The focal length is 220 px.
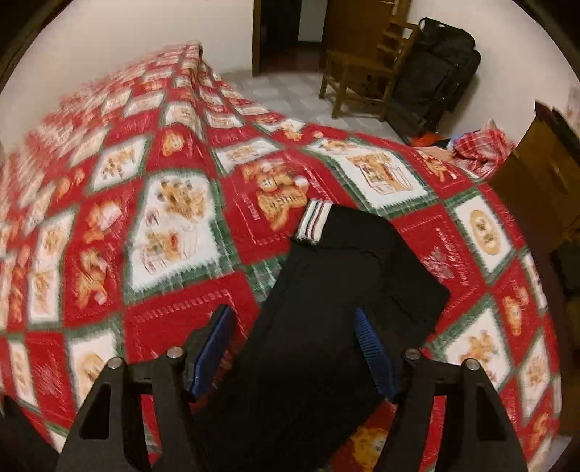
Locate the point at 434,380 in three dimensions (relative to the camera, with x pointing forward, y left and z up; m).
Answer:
(0.055, -0.049, -0.044)

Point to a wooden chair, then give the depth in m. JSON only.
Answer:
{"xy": [362, 69], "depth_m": 0.967}

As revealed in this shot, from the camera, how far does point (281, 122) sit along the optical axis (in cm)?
34.1

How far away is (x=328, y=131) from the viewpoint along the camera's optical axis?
28.9 cm

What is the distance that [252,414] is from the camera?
93 mm

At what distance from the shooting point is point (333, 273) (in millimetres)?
130

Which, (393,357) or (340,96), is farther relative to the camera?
(340,96)

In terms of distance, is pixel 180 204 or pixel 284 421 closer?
pixel 284 421

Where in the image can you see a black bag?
(438, 69)

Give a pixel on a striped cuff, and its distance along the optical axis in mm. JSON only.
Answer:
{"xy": [313, 222], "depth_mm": 147}

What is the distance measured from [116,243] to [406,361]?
213mm

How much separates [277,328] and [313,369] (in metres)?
0.029

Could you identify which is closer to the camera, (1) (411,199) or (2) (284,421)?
(2) (284,421)

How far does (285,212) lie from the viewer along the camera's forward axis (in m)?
0.161

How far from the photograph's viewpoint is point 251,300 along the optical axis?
0.421 feet

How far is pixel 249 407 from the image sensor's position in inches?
3.71

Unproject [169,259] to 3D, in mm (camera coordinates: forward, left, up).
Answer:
(136, 84, -6)

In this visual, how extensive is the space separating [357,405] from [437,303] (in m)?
0.093

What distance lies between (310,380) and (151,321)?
0.101 meters

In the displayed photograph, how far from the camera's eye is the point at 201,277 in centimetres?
13.1
